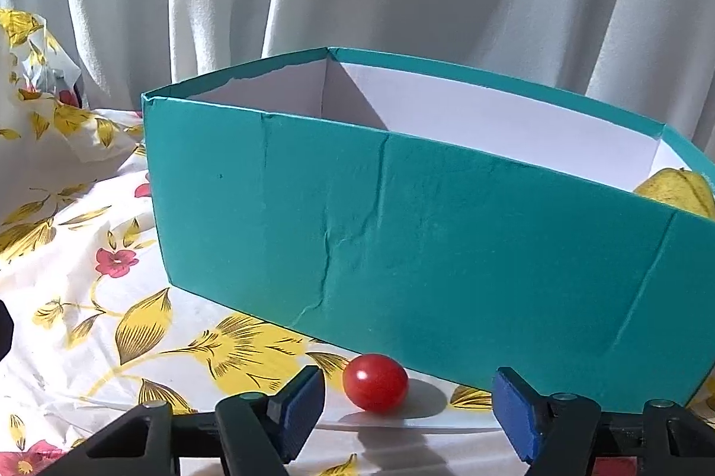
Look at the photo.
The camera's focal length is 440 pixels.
Q: Is the width of the small red oval tomato-like fruit seen at (375, 380) above 1 cm? Yes or no?
A: yes
Q: What is the distance between the camera and the small red oval tomato-like fruit seen at (375, 380) in centimeters? Number only.
A: 17.3
